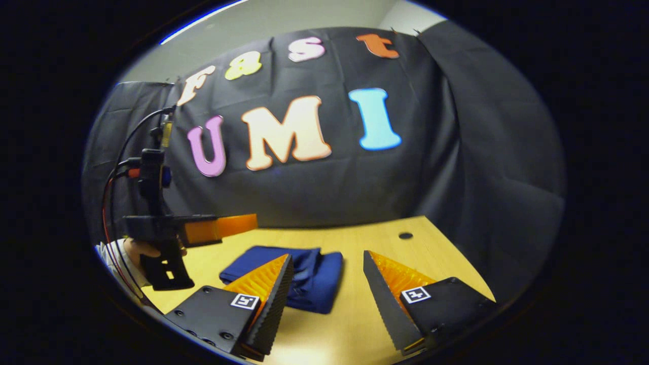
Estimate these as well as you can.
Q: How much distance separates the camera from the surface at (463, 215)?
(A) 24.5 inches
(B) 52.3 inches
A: A
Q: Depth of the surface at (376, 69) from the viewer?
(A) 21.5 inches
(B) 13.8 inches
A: A
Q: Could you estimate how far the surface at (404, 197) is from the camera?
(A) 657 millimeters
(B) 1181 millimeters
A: A
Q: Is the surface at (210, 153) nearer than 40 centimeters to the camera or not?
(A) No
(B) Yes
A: A
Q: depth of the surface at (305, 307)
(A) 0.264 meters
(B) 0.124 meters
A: A
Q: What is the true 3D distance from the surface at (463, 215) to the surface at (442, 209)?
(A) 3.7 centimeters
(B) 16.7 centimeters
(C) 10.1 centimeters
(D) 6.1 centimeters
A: B
